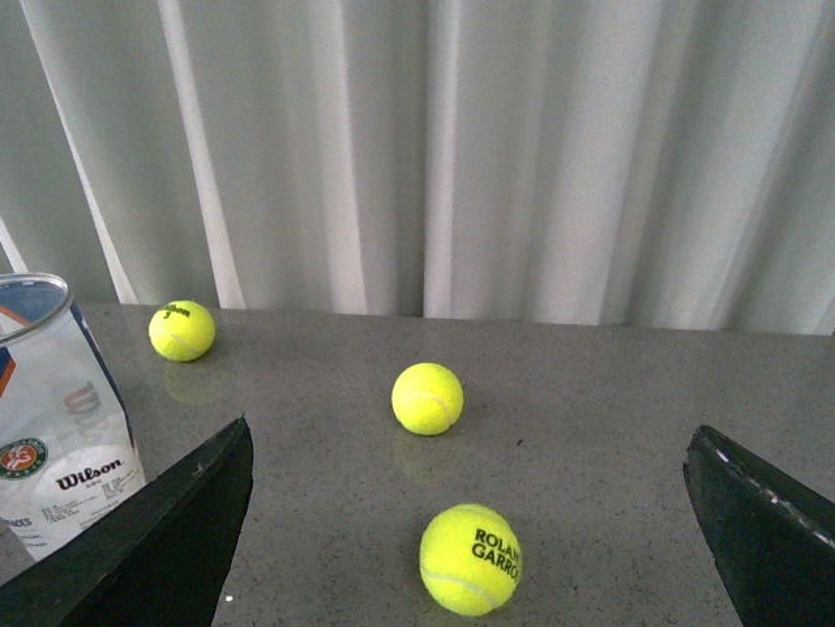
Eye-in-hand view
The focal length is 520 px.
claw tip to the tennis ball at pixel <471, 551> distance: 255 mm.
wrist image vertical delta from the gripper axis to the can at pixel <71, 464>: Down: 126 mm.
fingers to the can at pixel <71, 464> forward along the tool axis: 115 mm.
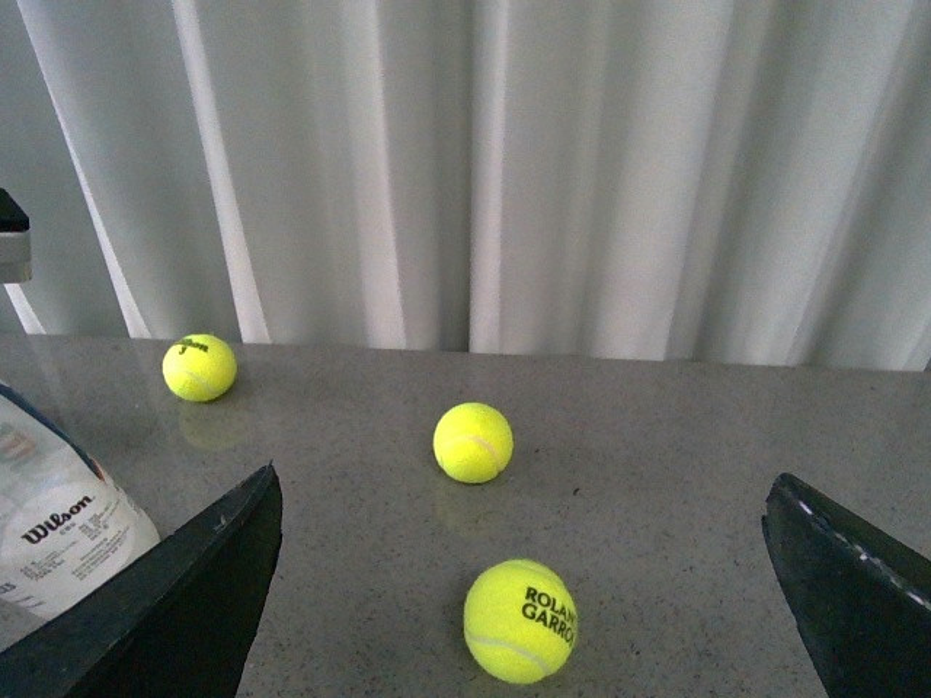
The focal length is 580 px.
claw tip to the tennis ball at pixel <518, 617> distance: 254 mm.
